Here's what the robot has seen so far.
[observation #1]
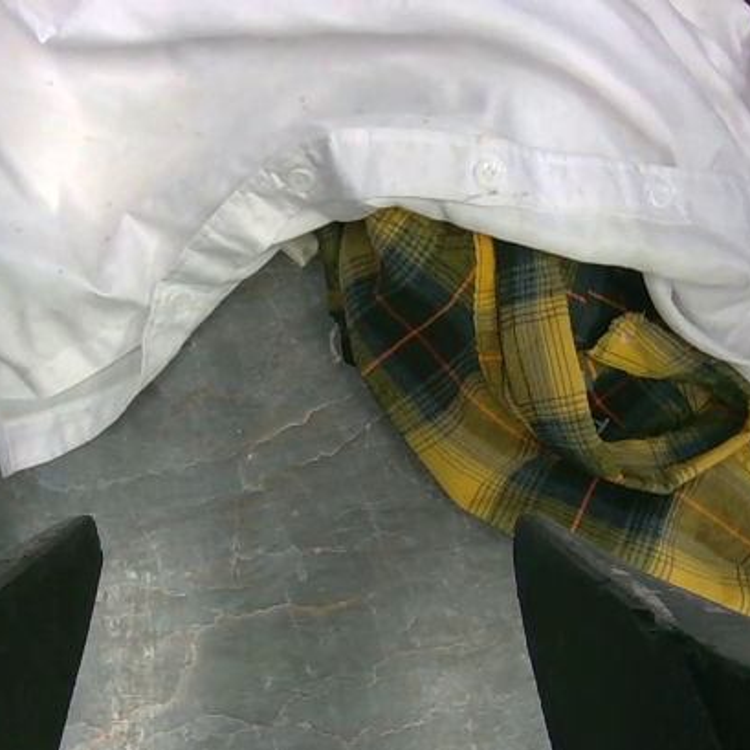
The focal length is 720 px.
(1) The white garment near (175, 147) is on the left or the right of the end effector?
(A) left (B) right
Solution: (A)
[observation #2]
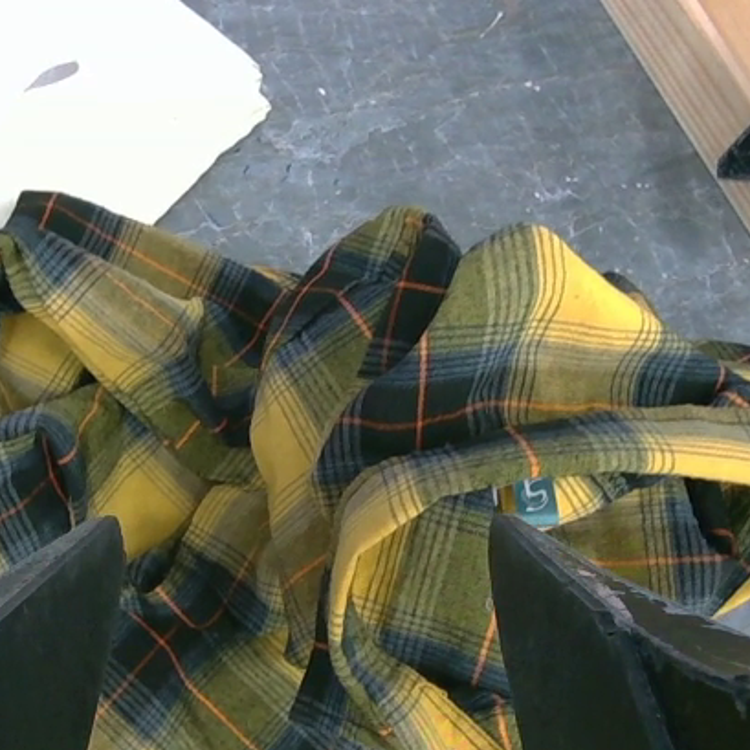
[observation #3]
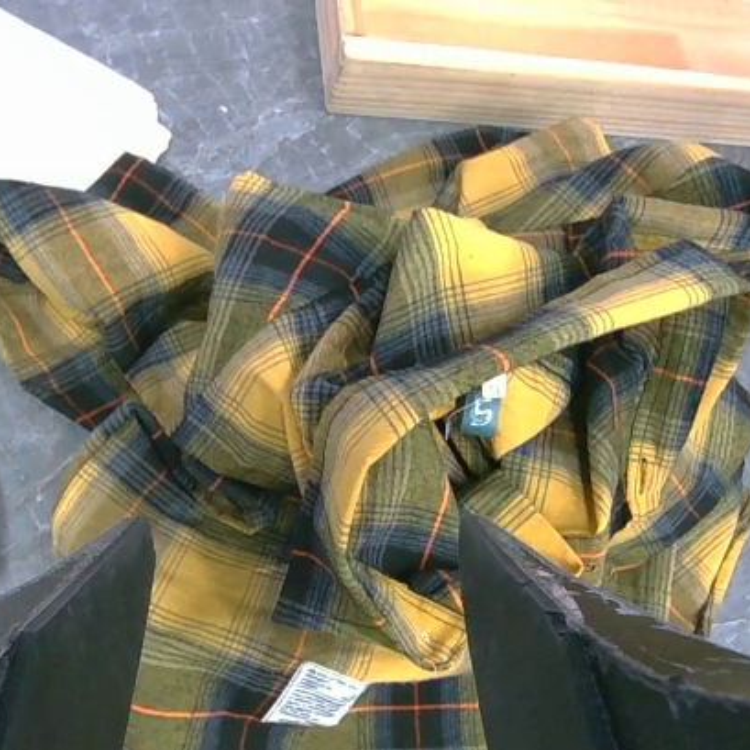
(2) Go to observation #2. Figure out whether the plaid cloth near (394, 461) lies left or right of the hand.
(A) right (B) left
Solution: (A)
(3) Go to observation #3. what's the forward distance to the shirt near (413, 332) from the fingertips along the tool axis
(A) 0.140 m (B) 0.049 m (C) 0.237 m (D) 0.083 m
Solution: (A)
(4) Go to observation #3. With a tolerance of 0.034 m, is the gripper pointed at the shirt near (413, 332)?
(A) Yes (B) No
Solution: (B)
